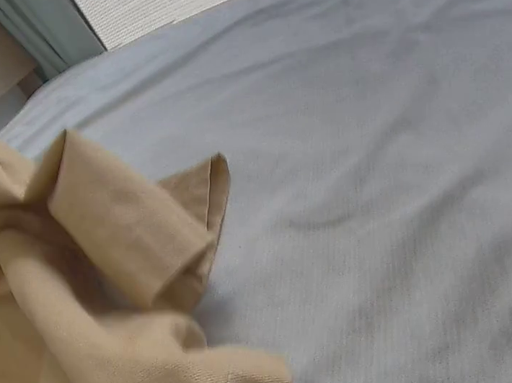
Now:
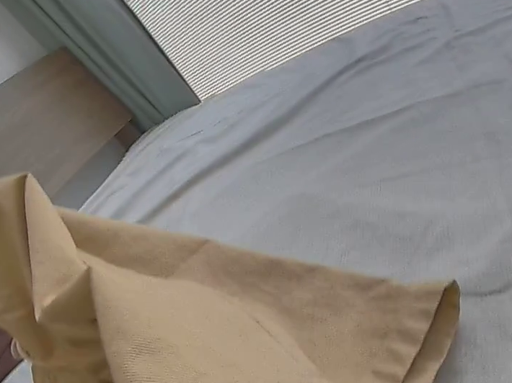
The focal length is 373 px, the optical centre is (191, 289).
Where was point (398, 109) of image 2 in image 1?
[279, 57]
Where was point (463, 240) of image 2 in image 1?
[307, 175]
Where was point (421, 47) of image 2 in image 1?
[319, 3]
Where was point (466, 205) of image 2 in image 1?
[318, 143]
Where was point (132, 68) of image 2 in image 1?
[38, 15]
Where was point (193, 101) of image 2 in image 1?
[99, 51]
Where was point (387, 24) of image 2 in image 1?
out of view
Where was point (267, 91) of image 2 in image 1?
[168, 42]
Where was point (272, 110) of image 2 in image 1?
[167, 59]
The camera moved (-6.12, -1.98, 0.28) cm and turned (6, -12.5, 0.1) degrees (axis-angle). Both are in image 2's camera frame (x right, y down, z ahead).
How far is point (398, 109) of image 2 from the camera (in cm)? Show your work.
Match in image 1: (279, 57)
Lens distortion: too large to triangulate
Depth by eye: about 40.4 cm
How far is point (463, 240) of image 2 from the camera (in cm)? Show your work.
Match in image 1: (307, 175)
Lens distortion: too large to triangulate
Depth by eye: about 23.2 cm
